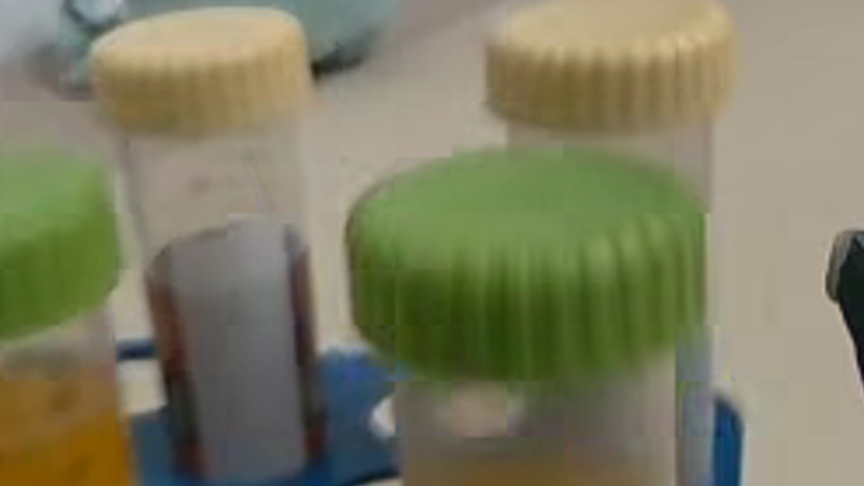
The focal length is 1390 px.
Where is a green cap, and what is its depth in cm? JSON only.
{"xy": [519, 263], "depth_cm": 12.3}
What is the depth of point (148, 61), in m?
0.208
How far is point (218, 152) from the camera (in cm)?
21.0
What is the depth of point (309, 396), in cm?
22.8
